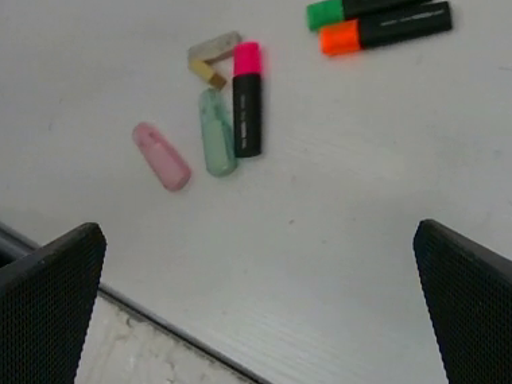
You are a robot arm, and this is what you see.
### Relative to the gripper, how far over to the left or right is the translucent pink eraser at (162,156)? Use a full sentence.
Relative to the jaws, the side-to-side position of the translucent pink eraser at (162,156) is 9.2 cm left.

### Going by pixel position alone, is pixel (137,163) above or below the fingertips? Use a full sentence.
In the image, pixel (137,163) is above the fingertips.

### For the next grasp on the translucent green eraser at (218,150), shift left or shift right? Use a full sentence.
The side of the gripper that the translucent green eraser at (218,150) is on is the left.

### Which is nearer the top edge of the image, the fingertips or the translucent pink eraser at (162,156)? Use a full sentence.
The translucent pink eraser at (162,156) is closer to the top edge than the fingertips.

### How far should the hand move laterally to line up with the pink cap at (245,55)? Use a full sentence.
In the left-right direction, the pink cap at (245,55) is displaced from the claw by 1.5 cm left.

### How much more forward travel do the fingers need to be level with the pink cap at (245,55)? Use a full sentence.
Projected onto the approach axis, the distance from the fingertips to the pink cap at (245,55) comes to 28.7 cm.

